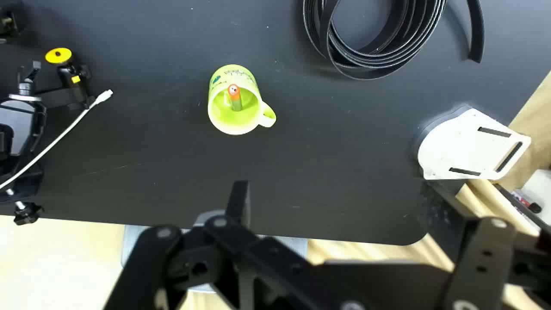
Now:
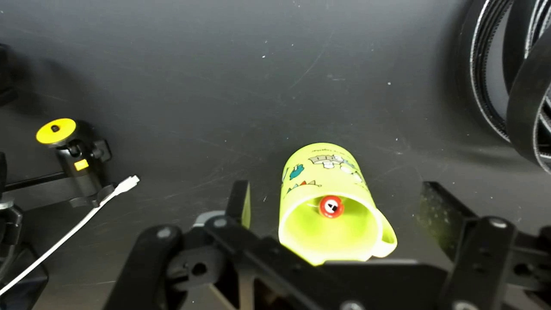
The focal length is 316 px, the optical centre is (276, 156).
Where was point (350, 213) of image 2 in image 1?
[249, 106]
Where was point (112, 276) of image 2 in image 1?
[93, 168]
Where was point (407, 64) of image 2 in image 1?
[276, 15]
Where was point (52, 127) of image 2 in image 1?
[56, 53]
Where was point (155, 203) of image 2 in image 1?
[124, 110]
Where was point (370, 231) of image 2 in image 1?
[258, 109]
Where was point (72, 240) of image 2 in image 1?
[62, 142]
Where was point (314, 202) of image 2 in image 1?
[230, 103]
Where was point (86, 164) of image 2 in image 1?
[78, 79]
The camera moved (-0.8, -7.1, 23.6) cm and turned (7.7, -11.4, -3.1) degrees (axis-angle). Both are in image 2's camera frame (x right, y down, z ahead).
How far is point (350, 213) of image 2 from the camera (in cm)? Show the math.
Same point in image 1: (249, 106)
Lens distortion: small
Without the rotation = (249, 106) rotated by (-7.7, 11.4, 3.1) degrees = (314, 149)
Parallax in y = 149 - 213 = -64 px
Pixels from centre = 149 - 156 = -7 px
Depth = (focal length * move down - pixels from centre * move ahead) / parallax = (316 * (-7.1) - (-7) * 23.6) / (-64) = (-2243.6 - (-165.2)) / (-64) = -2078.4 / (-64) = 32.5 cm
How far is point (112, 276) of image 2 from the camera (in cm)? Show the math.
Same point in image 1: (93, 168)
Lens distortion: small
Without the rotation = (93, 168) rotated by (-7.7, 11.4, 3.1) degrees = (166, 201)
Parallax in y = 201 - 276 = -75 px
Pixels from centre = 201 - 156 = 45 px
Depth = (focal length * move down - pixels from centre * move ahead) / parallax = (316 * (-7.1) - 45 * 23.6) / (-75) = (-2243.6 - 1062) / (-75) = -3305.6 / (-75) = 44.1 cm
